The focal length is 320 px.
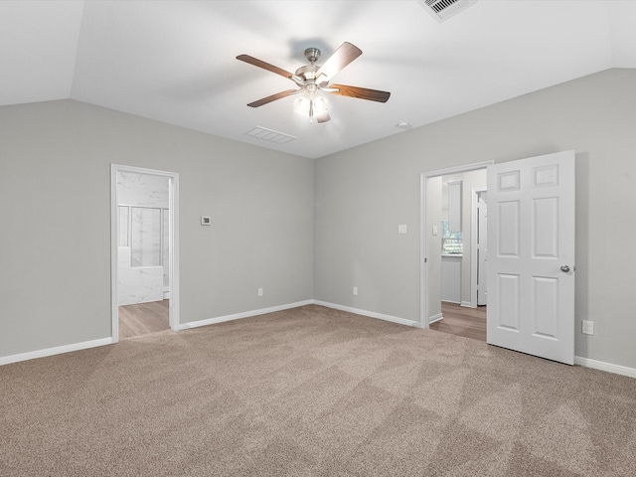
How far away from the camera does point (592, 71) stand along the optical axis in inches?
111

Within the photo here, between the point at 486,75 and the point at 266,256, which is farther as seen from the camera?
the point at 266,256

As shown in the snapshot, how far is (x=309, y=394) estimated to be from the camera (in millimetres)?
2410

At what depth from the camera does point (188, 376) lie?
2.73 meters

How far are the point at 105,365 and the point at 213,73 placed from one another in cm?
286

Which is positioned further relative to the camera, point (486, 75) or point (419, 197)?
point (419, 197)

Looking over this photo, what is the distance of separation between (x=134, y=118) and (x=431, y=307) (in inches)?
182

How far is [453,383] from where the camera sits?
2.58 m

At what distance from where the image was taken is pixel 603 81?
281 centimetres

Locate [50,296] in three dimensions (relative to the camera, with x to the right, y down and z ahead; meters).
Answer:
(-2.74, 0.59, 3.23)

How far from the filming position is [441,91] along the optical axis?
3164mm

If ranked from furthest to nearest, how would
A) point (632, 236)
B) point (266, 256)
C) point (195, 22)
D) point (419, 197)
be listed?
point (266, 256), point (419, 197), point (632, 236), point (195, 22)

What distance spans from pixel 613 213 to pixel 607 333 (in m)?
1.07

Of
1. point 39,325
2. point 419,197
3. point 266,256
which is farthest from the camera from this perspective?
point 266,256

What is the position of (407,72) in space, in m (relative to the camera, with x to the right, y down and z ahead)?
(0.79, -1.46, 2.76)

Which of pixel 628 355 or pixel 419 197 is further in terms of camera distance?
pixel 419 197

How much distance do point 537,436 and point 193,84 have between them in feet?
12.5

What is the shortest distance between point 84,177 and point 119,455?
292cm

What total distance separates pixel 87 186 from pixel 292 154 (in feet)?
9.78

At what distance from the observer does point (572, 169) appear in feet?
9.41

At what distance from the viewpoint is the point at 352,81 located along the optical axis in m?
2.91

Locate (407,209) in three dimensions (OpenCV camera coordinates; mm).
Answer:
(1234, -402, 4332)

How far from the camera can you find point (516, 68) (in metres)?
2.74
